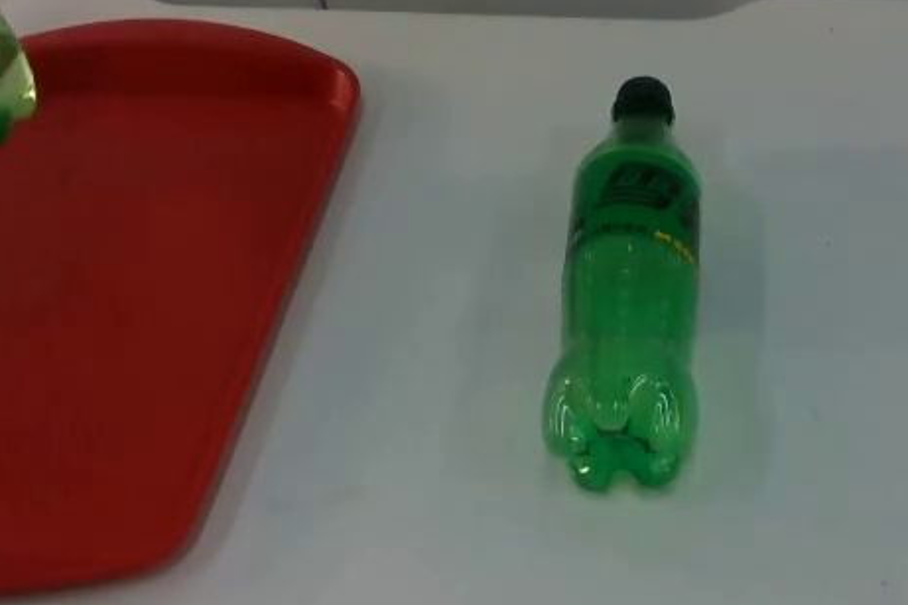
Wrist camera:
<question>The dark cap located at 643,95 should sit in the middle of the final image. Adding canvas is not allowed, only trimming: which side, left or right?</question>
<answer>left</answer>
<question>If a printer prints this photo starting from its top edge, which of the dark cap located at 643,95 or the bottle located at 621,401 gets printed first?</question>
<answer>the dark cap</answer>
